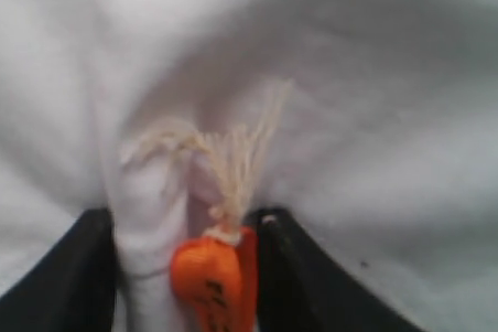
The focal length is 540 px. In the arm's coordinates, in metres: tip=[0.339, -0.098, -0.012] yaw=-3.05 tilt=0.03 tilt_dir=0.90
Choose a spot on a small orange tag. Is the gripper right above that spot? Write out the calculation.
Small orange tag: at (213, 300)
Spot straight below the gripper: (191, 250)
Offset right in the image ≈ 0.004 m
Offset up in the image ≈ 0.001 m
Image right, in the arm's axes = (cos(yaw), sin(yaw)) = (cos(-3.05), sin(-3.05)) = (-0.996, -0.091)
Image up, in the arm's axes = (-sin(yaw), cos(yaw)) = (0.091, -0.996)
Move = offset right × image right + offset up × image up = 0.004 × (-0.996, -0.091) + 0.001 × (0.091, -0.996) = (-0.004, -0.001) m
New position = tip + move = (0.339, -0.098) + (-0.004, -0.001) = (0.335, -0.099) m
Distance to move = √((-0.004)² + (-0.001)²) = 0.004 m
Lined up (within 0.02 m)? 0.004 < 0.02, so yes
